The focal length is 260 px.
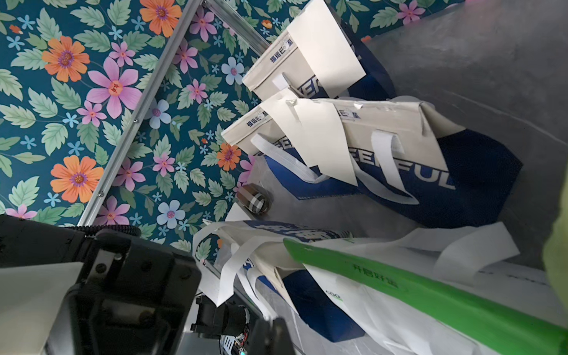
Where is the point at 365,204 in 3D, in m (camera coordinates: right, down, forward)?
(0.161, 0.050, 0.529)

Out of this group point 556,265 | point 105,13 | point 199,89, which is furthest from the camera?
point 199,89

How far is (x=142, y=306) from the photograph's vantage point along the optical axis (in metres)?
0.15

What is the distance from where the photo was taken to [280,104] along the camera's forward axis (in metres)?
0.41

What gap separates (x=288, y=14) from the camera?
0.78 metres

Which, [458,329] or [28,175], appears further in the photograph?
[28,175]

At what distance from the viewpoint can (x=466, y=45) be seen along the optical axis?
521 millimetres

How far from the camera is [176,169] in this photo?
32.51 inches

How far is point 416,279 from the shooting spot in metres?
0.17

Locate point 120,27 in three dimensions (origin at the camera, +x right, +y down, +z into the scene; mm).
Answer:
(-449, -382, 684)

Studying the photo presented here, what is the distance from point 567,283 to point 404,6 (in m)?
0.69

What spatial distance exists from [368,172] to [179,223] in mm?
698

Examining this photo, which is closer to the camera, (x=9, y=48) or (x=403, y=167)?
(x=403, y=167)

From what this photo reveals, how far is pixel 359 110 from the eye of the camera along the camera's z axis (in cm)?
27.5

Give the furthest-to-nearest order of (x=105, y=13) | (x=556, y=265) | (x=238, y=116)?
(x=238, y=116)
(x=105, y=13)
(x=556, y=265)

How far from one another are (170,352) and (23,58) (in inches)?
31.01

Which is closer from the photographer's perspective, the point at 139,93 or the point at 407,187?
the point at 407,187

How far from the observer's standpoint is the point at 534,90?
0.41 metres

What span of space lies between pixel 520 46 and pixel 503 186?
0.820 feet

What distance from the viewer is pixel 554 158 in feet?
1.18

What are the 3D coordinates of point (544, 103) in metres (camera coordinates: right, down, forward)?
(0.361, -0.096, 0.392)

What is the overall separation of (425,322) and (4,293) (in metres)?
0.26

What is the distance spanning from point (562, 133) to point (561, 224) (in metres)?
0.36
